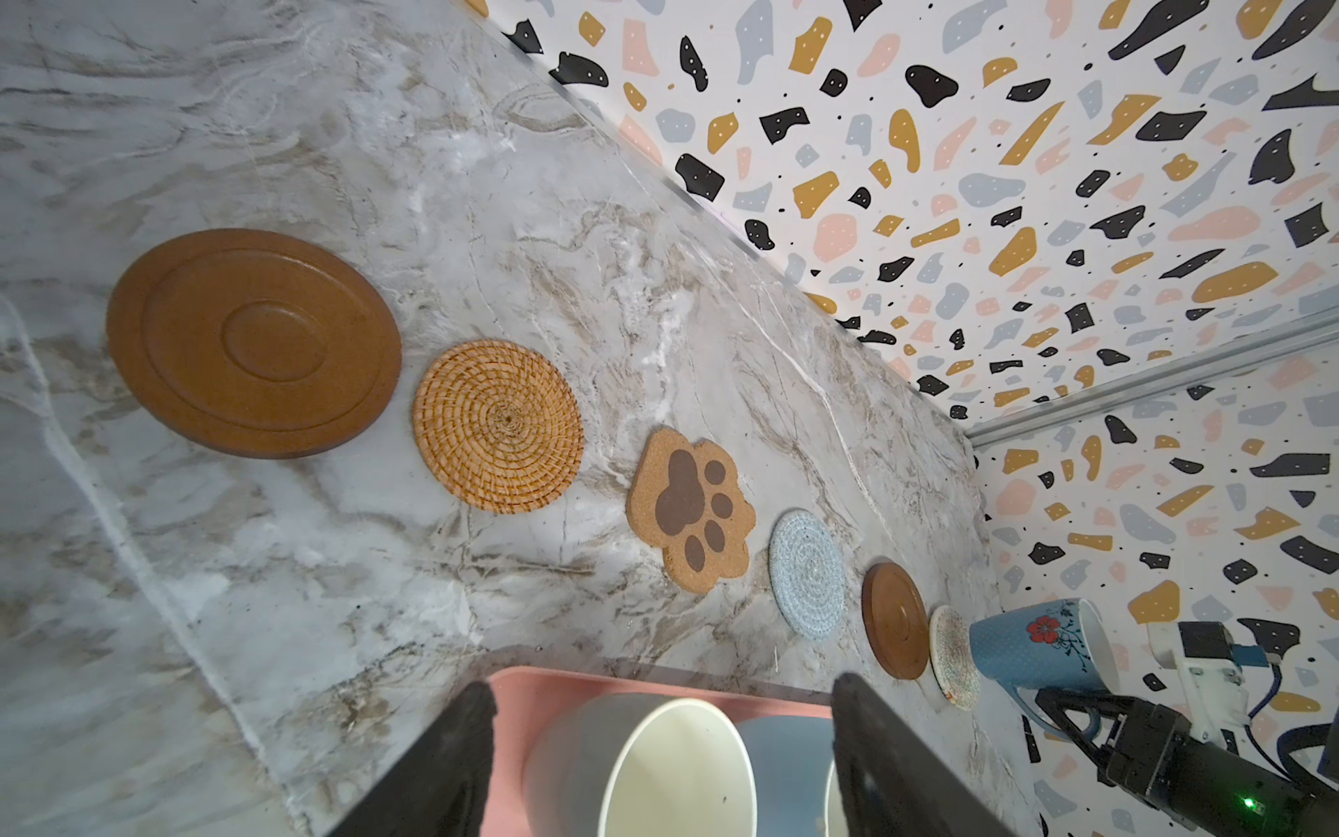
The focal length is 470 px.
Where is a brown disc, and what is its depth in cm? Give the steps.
Location: (253, 335)
Endpoints: (217, 449), (288, 236)
Size in the image = √((288 - 217)² + (449 - 236)²) = 225 px
True size ≈ 10.8 cm
Distance from the camera = focal length × true size / size in the image = 470 × 10.8 / 225 = 22.6 cm
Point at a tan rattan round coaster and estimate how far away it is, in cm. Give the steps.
Location: (499, 437)
Endpoints: (476, 341), (519, 512)
Size in the image = √((519 - 476)² + (512 - 341)²) = 176 px
True size ≈ 10.5 cm
Distance from the camera = focal length × true size / size in the image = 470 × 10.5 / 176 = 28.0 cm
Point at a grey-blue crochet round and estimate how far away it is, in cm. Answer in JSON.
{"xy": [806, 573], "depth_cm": 42.7}
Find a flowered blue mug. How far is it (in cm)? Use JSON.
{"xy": [1039, 646], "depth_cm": 44.8}
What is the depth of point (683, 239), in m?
0.47
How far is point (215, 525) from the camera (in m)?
0.20
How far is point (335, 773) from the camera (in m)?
0.21
